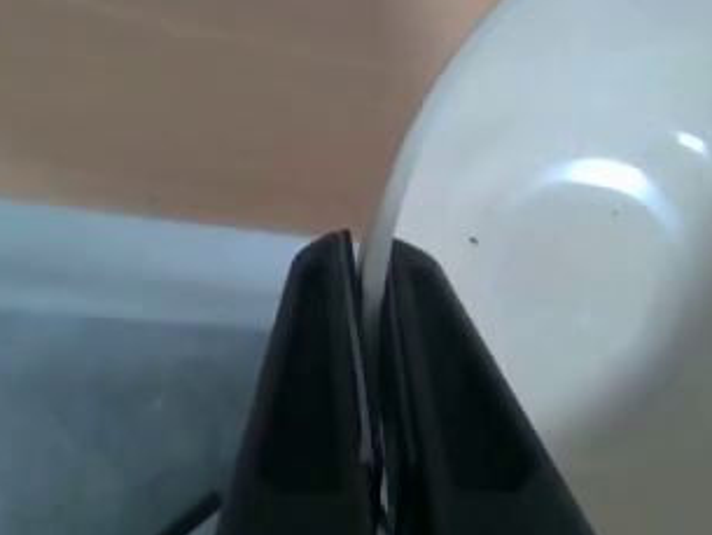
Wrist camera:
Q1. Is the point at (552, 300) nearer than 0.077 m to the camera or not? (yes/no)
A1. no

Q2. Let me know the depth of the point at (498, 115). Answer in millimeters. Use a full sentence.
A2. The estimated depth of the point at (498, 115) from the camera is 157 mm.

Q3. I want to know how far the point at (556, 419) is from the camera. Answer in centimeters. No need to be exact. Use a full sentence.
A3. The estimated depth of the point at (556, 419) from the camera is 18 cm.

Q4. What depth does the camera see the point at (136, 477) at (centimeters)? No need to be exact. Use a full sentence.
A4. The z-distance from the camera to the point at (136, 477) is 94 cm.

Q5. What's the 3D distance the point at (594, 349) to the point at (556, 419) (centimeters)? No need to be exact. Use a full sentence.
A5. As the crow flies, the point at (594, 349) to the point at (556, 419) is 2 cm.

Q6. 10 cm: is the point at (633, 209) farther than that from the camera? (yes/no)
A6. yes

